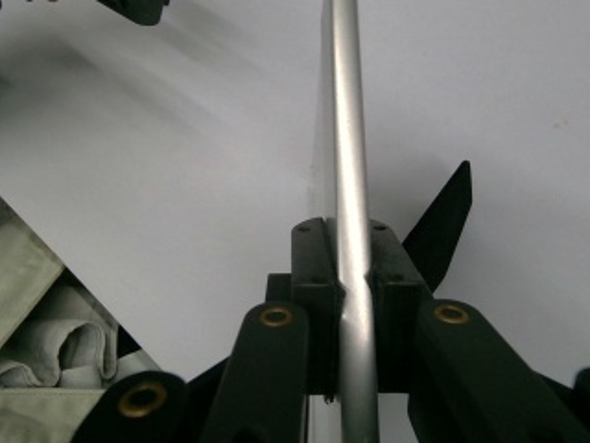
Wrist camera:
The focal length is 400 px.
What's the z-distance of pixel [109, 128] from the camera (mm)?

Depth: 301 millimeters.

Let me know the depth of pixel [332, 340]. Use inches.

Somewhere near 3.0 inches.

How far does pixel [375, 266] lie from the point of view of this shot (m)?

About 0.082 meters from the camera.

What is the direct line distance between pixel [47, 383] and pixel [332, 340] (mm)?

The distance is about 290 millimeters.

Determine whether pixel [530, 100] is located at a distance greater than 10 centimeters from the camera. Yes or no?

yes

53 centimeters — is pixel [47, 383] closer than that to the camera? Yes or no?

yes

